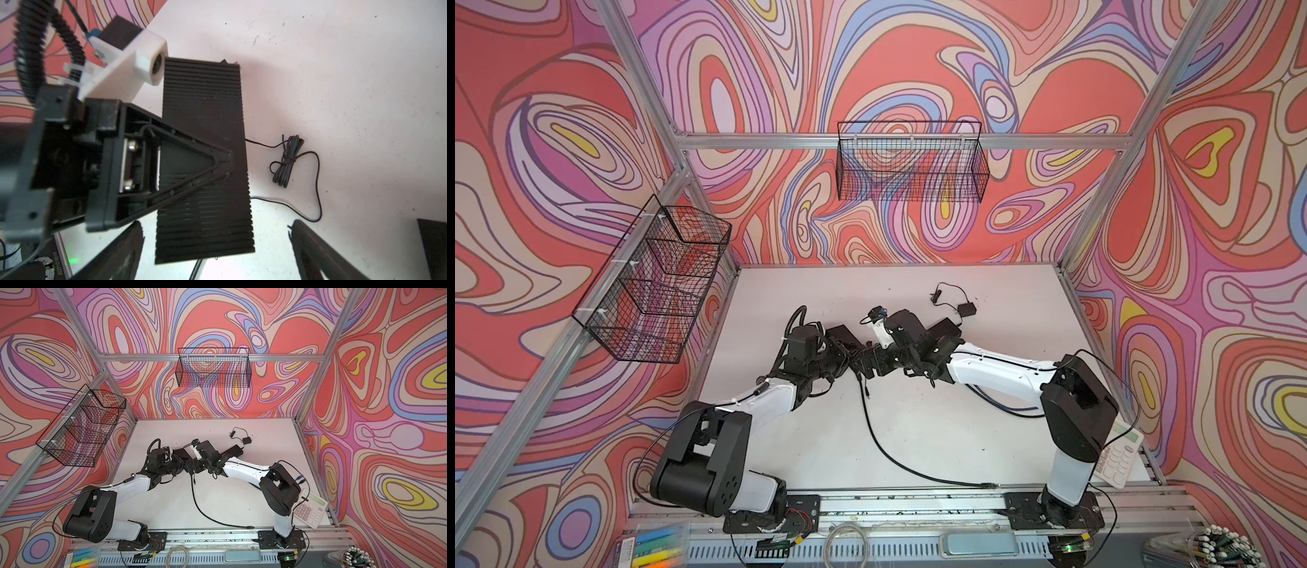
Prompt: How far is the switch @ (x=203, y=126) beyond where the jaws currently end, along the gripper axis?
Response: 0.050 m

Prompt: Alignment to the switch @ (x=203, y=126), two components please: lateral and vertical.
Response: left 0.008 m, up 0.041 m

